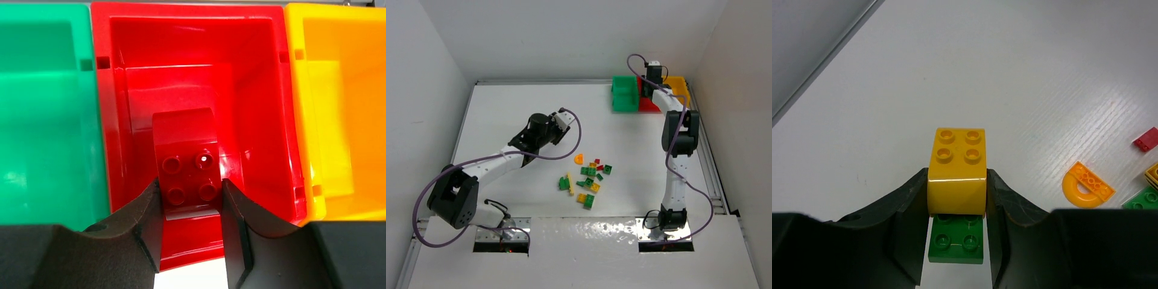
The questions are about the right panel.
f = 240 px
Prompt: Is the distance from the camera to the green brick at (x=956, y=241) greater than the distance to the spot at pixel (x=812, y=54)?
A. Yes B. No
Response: B.

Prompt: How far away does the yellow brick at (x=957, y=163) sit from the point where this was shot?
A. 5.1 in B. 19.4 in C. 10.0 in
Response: A.

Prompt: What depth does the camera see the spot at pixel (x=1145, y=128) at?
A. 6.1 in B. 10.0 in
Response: B.

